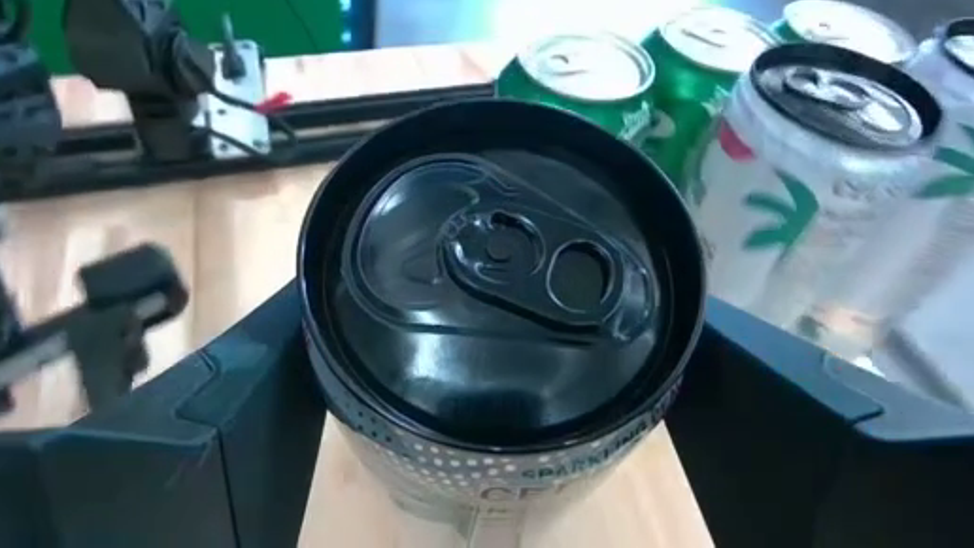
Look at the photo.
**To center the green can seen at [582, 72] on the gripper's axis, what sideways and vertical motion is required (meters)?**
The alignment correction needed for the green can seen at [582, 72] in gripper coordinates is 0.042 m to the right and 0.022 m up.

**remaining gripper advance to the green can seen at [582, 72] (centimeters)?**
Around 14.4 cm forward.

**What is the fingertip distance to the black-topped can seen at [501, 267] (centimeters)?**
About 2.9 cm from the black-topped can seen at [501, 267].

